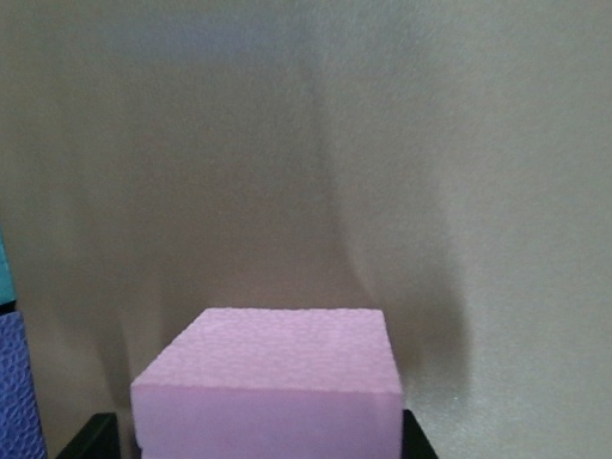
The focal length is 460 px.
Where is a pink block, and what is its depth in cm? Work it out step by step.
Position in the image: (267, 412)
Opposite edges: (134, 421), (401, 421)
Size in the image = 401 − 134 = 267 px
Physical size ≈ 6.1 cm
Distance = focal length × physical size / size in the image = 460 × 6.1 / 267 = 10.5 cm
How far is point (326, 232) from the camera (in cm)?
15.3
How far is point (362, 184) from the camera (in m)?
0.149
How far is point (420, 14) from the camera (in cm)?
14.1
